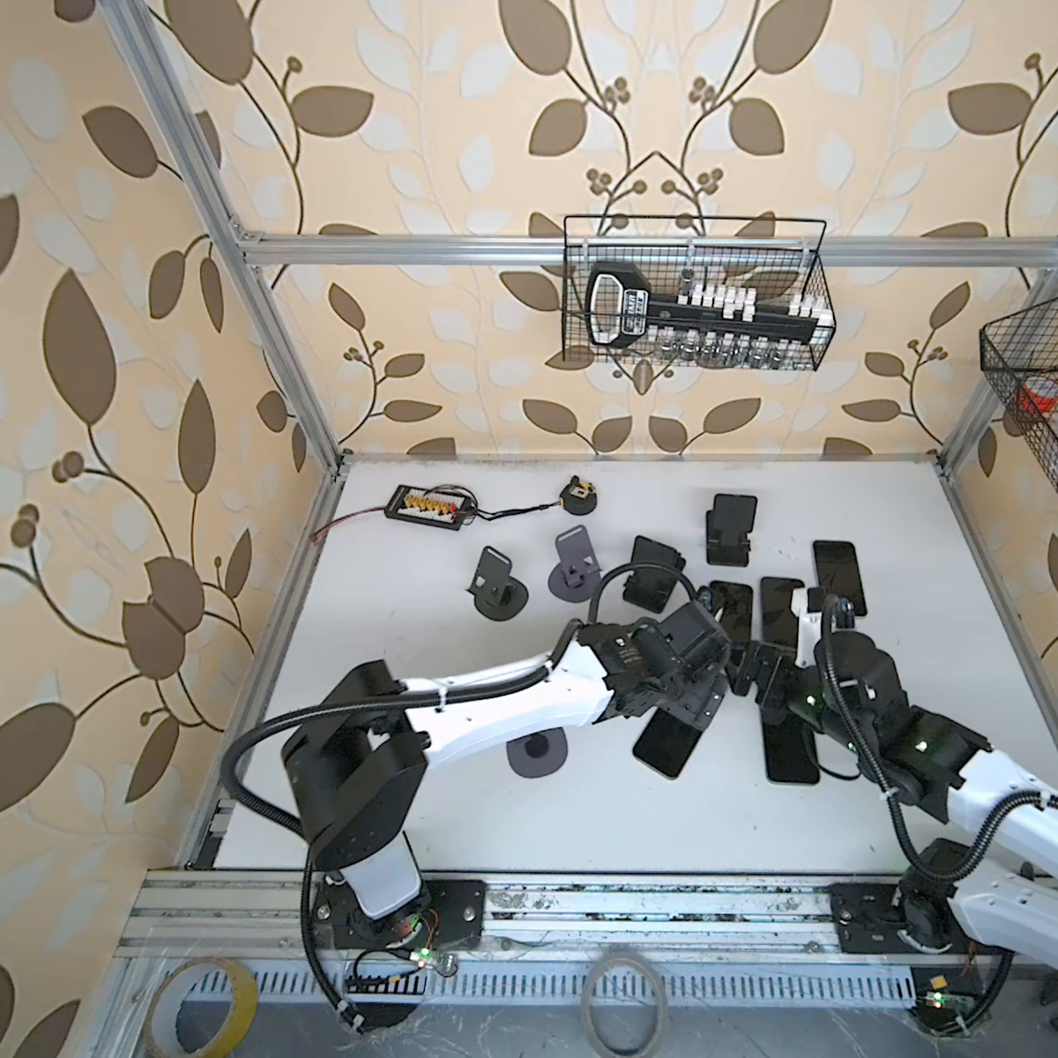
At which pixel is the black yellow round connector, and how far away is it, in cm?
(575, 488), 114.4 cm
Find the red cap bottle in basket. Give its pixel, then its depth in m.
(1040, 392), 0.895 m
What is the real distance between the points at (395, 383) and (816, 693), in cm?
86.1
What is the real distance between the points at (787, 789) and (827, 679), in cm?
31.9
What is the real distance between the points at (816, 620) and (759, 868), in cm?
37.7
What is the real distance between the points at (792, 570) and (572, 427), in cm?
47.3
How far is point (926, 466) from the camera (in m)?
1.233
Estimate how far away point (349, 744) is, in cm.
48.3
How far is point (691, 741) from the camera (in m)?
0.889
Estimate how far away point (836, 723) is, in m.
0.648
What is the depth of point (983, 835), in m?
0.511
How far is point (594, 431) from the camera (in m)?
1.227
